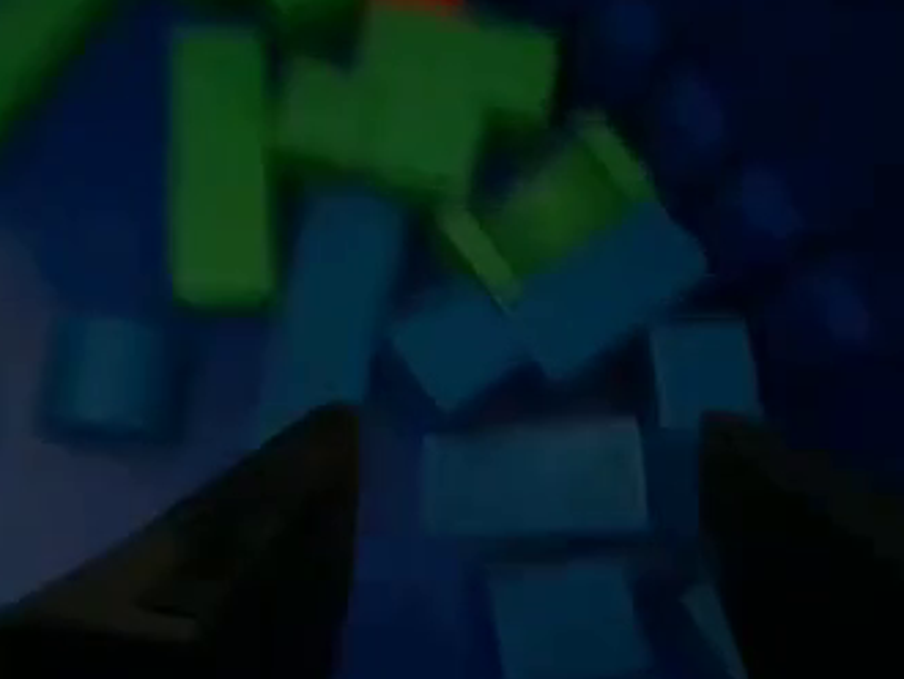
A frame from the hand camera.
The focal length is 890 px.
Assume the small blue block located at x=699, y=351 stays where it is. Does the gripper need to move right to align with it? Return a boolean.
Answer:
True
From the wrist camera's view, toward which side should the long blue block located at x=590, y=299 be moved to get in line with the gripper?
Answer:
Left
